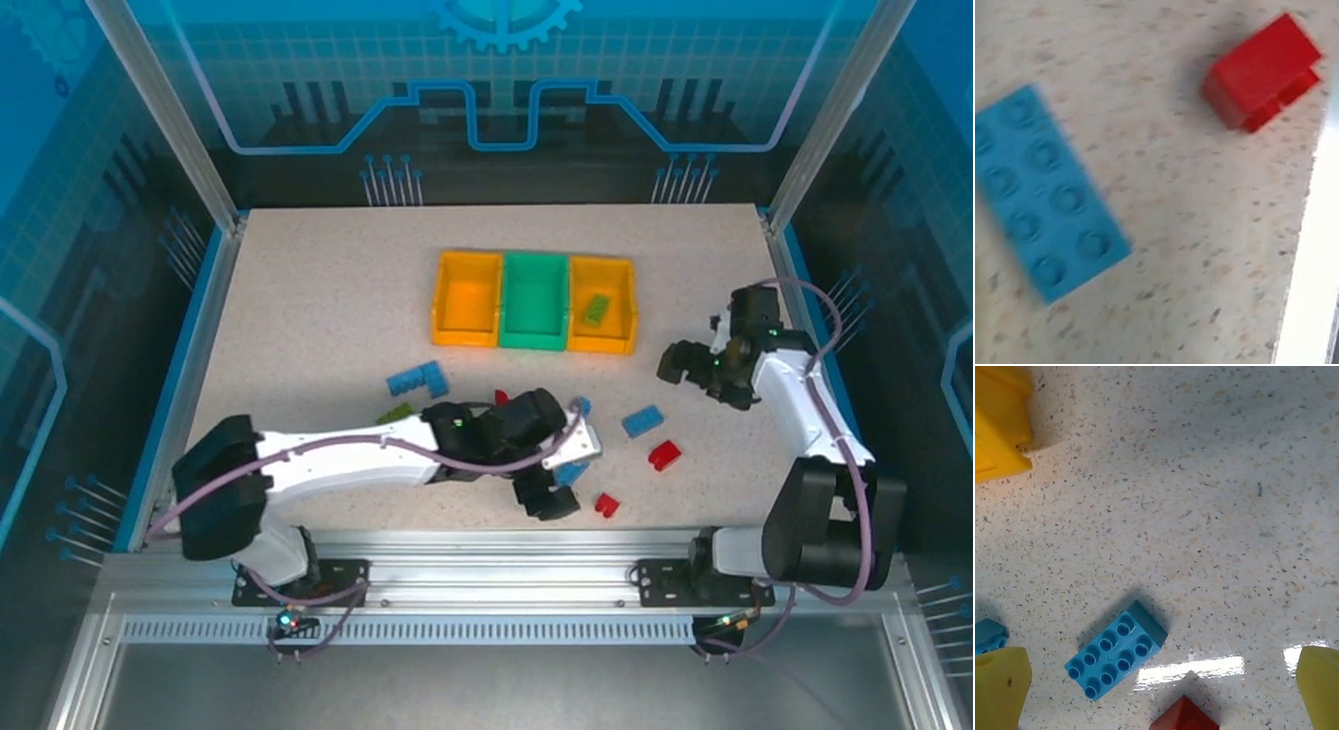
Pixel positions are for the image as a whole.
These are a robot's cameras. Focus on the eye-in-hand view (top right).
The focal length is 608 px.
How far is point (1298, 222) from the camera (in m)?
0.21
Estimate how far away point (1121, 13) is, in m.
0.22
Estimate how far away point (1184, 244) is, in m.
0.21
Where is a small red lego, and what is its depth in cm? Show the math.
Pixel: (1261, 70)
Edges: (1214, 112), (1310, 40)
Apparent size = √((1310 − 1214)² + (112 − 40)²) = 120 px
Real size ≈ 4.0 cm
Distance from the camera = focal length × real size / apparent size = 608 × 4.0 / 120 = 20.3 cm
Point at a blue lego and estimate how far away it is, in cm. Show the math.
Pixel: (1040, 192)
Edges: (987, 107), (1091, 279)
Apparent size = √((1091 − 987)² + (279 − 107)²) = 201 px
Real size ≈ 6.5 cm
Distance from the camera = focal length × real size / apparent size = 608 × 6.5 / 201 = 19.7 cm
